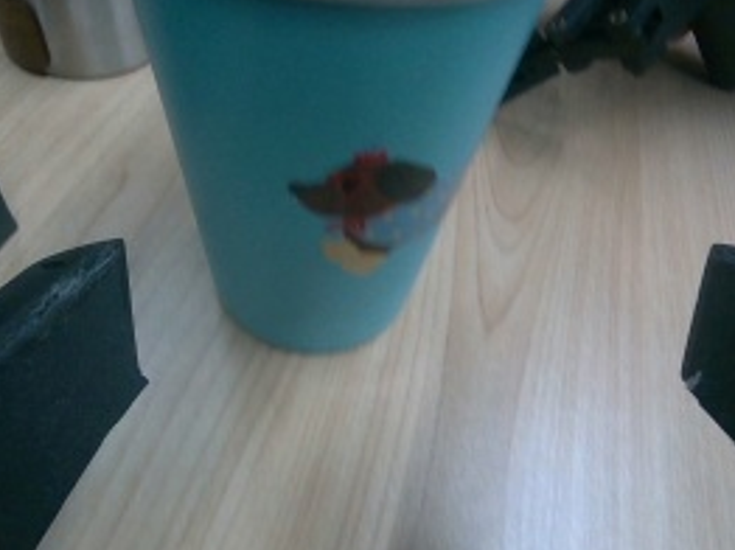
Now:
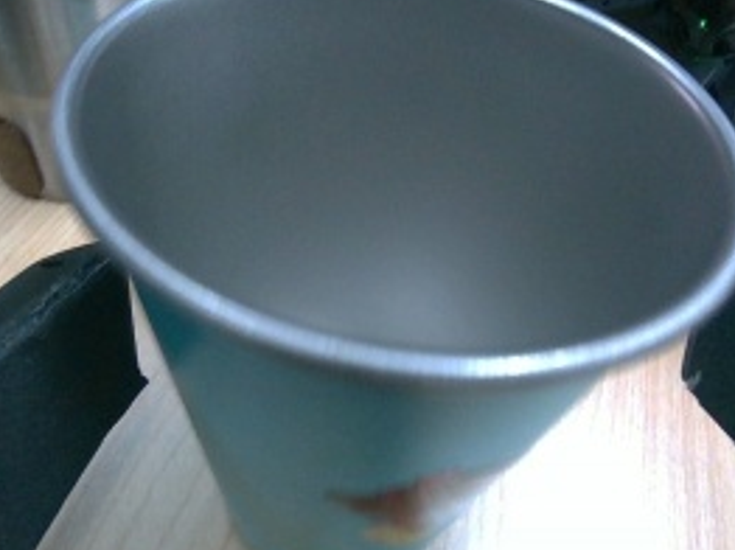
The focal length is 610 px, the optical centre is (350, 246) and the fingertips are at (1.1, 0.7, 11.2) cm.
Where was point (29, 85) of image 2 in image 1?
out of view
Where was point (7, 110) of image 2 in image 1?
out of view
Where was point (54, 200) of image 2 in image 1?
[59, 76]
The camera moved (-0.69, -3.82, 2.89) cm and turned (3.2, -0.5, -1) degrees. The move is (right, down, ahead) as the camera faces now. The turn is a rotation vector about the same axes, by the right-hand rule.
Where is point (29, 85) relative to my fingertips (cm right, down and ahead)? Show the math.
Match in image 1: out of view, so can't triangulate
Depth by eye ≈ 17.2 cm
Right of the camera = (x - centre x) × depth / focal length = (29 - 350) × 17.2 / 610 = -9.1 cm
Down from the camera = (y - centre y) × depth / focal length = (85 - 246) × 17.2 / 610 = -4.5 cm
Offset = (right, down, depth) - fingertips = (-9.1, -4.5, 17.2) - (1.1, 0.7, 11.2) = (-10.2, -5.2, 6.0) cm
Between the fingers? no
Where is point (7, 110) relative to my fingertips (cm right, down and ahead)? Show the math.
Match in image 1: out of view, so can't triangulate
Depth by eye ≈ 18.2 cm
Right of the camera ≈ -10.4 cm
Down from the camera ≈ -4.1 cm
Offset = (right, down, depth) - fingertips = (-10.4, -4.1, 18.2) - (1.1, 0.7, 11.2) = (-11.5, -4.8, 7.0) cm
Between the fingers? no
